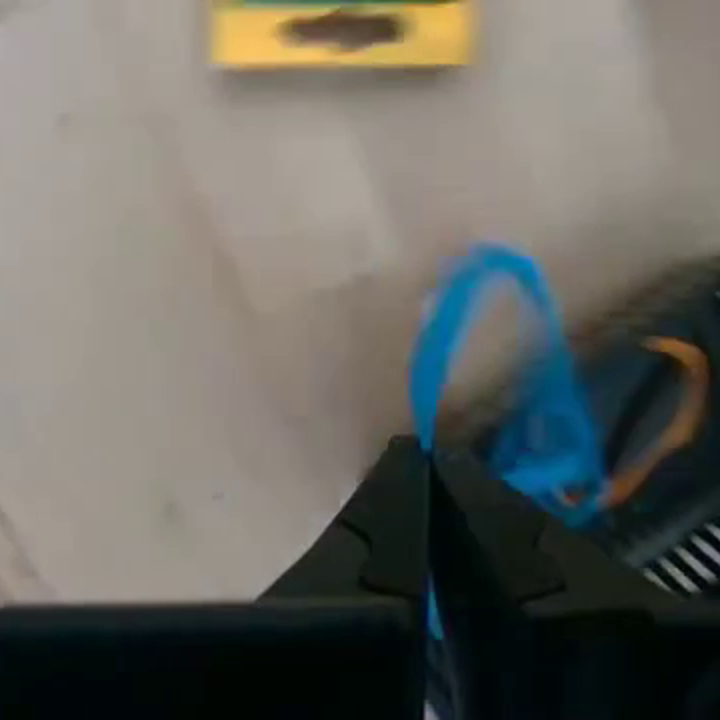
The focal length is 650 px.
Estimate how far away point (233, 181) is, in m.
0.185
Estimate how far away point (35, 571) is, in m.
0.198
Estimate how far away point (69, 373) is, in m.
0.188
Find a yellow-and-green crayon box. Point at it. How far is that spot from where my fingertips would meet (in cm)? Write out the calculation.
Where the fingertips would meet: at (432, 468), depth ≈ 10.9 cm
Yellow-and-green crayon box: at (273, 33), depth ≈ 16.8 cm
Ahead = object depth − fingertip depth = 16.8 − 10.9 = 5.9 cm
Right of the fingertips ≈ -3.6 cm
Down from the fingertips ≈ -10.2 cm
Total distance = √(ahead² + right² + down²) = √(5.9² + (-3.6)² + (-10.2)²) = 12.3 cm
